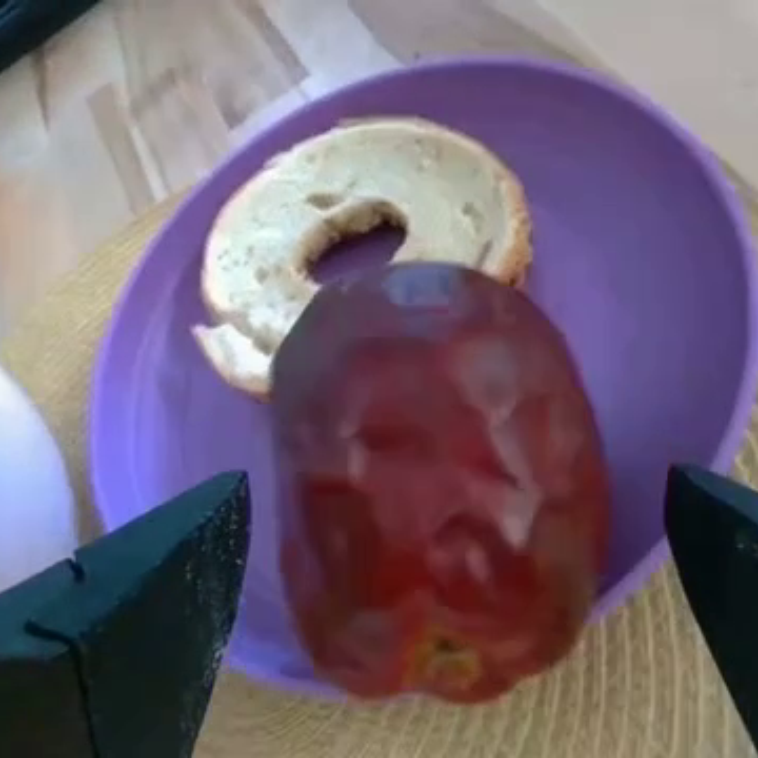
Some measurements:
If the image is revealed gradually from the bottom up, which of the red apple at (445, 485) or the bagel at (361, 211) appears last? The bagel
Using a heat-style depth colormap where near is light and far is dark, would the red apple at (445, 485) or the bagel at (361, 211) be the darker patch? Answer the red apple at (445, 485) or the bagel at (361, 211). The bagel
If the left and right halves of the photo were swapped, would the part of the small purple plate at (655, 274) end up in the right half? No
